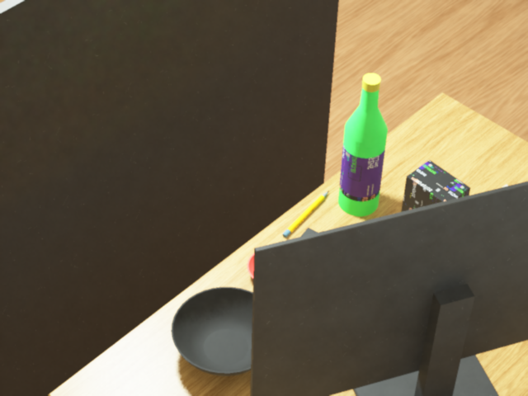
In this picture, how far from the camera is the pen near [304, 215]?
231 centimeters
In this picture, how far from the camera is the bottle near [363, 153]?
221 centimeters
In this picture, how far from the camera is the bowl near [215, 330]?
213 centimeters
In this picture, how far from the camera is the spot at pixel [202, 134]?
254 centimeters
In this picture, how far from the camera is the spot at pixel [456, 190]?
213 centimeters
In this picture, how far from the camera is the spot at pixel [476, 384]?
205 centimeters
